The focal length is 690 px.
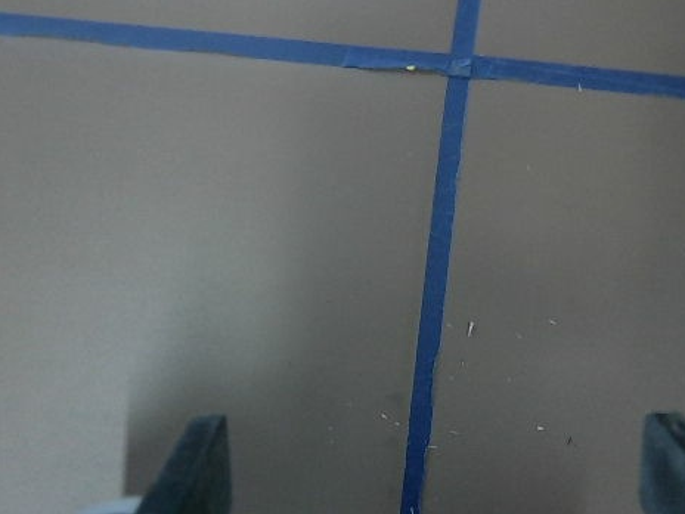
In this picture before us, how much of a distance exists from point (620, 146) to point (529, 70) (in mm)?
52

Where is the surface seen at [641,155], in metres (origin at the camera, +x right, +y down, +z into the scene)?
(0.129, -0.044, 0.291)

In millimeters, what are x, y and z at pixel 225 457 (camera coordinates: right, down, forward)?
(-24, 41, 144)

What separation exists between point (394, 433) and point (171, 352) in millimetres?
104

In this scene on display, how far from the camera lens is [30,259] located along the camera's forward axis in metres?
0.313

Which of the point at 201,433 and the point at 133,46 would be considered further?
the point at 133,46

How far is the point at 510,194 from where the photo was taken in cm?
29.5

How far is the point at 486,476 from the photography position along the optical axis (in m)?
0.300

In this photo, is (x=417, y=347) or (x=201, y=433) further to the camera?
(x=417, y=347)

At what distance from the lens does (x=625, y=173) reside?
0.956 feet

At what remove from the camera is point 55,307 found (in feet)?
1.025

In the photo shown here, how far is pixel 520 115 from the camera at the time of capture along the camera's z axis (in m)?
0.294

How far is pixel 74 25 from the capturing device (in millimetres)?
308

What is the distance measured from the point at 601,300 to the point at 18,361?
0.258 m

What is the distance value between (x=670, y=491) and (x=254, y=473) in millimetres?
215

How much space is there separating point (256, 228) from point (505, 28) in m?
0.138

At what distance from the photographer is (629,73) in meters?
0.290

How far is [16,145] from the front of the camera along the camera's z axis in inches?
12.27

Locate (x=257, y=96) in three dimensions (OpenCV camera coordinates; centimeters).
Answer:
(-3.7, -7.0, 30.3)

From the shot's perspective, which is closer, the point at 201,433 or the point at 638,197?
the point at 201,433

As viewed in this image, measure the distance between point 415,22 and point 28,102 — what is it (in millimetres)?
173
